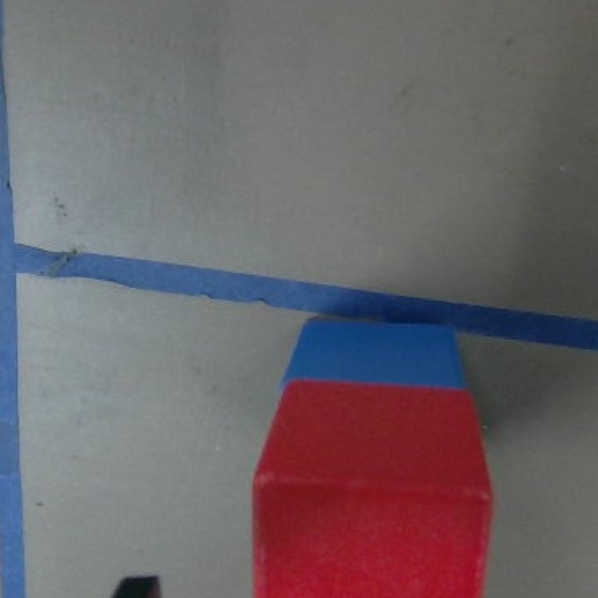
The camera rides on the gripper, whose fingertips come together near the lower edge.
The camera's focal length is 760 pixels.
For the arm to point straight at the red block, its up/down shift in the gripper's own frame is 25 mm up.
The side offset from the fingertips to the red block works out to 2 mm left.
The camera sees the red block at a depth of 154 mm.
